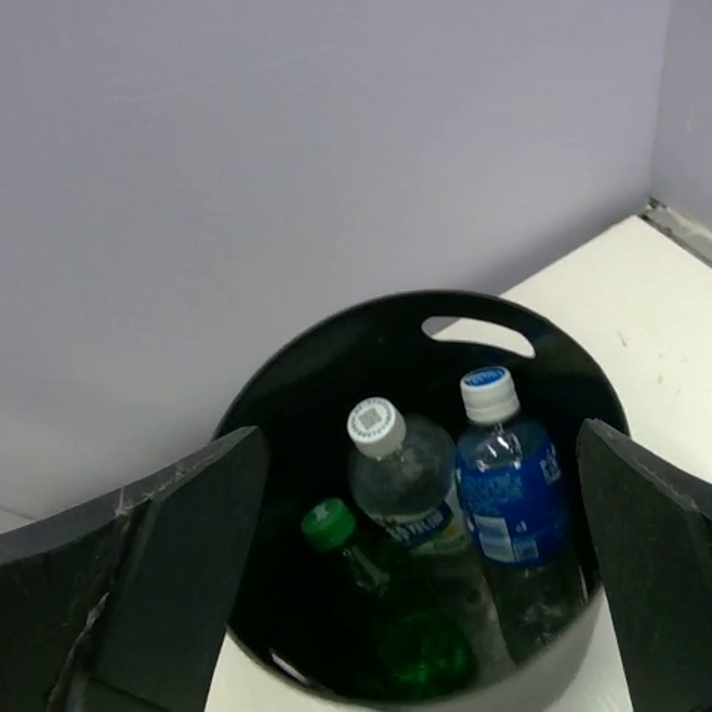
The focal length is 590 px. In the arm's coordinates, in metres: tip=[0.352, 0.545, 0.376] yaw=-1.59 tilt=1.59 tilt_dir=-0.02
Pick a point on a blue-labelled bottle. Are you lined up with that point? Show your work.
Blue-labelled bottle: at (513, 496)
Spot straight below the gripper: (511, 701)
Error right in the picture ≈ 0.018 m
Error up in the picture ≈ 0.074 m
Picture right, in the arm's axes = (cos(yaw), sin(yaw)) = (cos(-1.59), sin(-1.59)) = (-0.019, -1.000)
Picture up, in the arm's axes = (-sin(yaw), cos(yaw)) = (1.000, -0.019)
Move = error right × picture right + error up × picture up = 0.018 × (-0.019, -1.000) + 0.074 × (1.000, -0.019) = (0.074, -0.019) m
Goal = tip + move = (0.352, 0.545) + (0.074, -0.019) = (0.426, 0.526) m
Length of the move = √(0.074² + (-0.019)²) = 0.076 m
Lined up (within 0.02 m)? 0.076 ≥ 0.02, so no
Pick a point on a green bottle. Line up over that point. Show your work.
Green bottle: at (387, 582)
Spot straight below the gripper: (511, 701)
Error right in the picture ≈ -0.069 m
Error up in the picture ≈ 0.054 m
Picture right, in the arm's axes = (cos(yaw), sin(yaw)) = (cos(-1.59), sin(-1.59)) = (-0.019, -1.000)
Picture up, in the arm's axes = (-sin(yaw), cos(yaw)) = (1.000, -0.019)
Move = error right × picture right + error up × picture up = -0.069 × (-0.019, -1.000) + 0.054 × (1.000, -0.019) = (0.055, 0.068) m
Goal = tip + move = (0.352, 0.545) + (0.055, 0.068) = (0.407, 0.613) m
Length of the move = √(0.055² + 0.068²) = 0.087 m
Lined up already (within 0.02 m)? 0.087 ≥ 0.02, so no
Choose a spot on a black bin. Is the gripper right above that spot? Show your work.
Black bin: at (371, 349)
Spot straight below the gripper: (511, 701)
Error right in the picture ≈ -0.054 m
Error up in the picture ≈ 0.142 m
Picture right, in the arm's axes = (cos(yaw), sin(yaw)) = (cos(-1.59), sin(-1.59)) = (-0.019, -1.000)
Picture up, in the arm's axes = (-sin(yaw), cos(yaw)) = (1.000, -0.019)
Move = error right × picture right + error up × picture up = -0.054 × (-0.019, -1.000) + 0.142 × (1.000, -0.019) = (0.143, 0.051) m
Goal = tip + move = (0.352, 0.545) + (0.143, 0.051) = (0.495, 0.596) m
Length of the move = √(0.143² + 0.051²) = 0.152 m
Lined up (within 0.02 m)? 0.152 ≥ 0.02, so no
